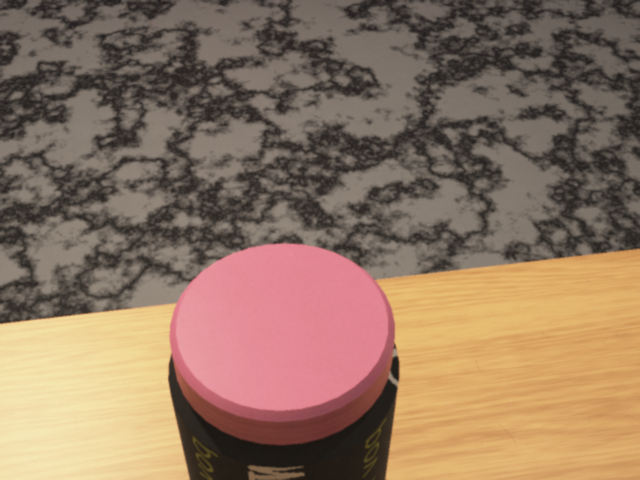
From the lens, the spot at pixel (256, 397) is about 19.6 cm away.
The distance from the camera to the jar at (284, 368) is 20.2 cm.
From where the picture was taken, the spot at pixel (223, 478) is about 21.7 cm away.
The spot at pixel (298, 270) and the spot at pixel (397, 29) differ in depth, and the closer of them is the spot at pixel (298, 270).
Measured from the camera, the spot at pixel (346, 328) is 21.2 cm away.
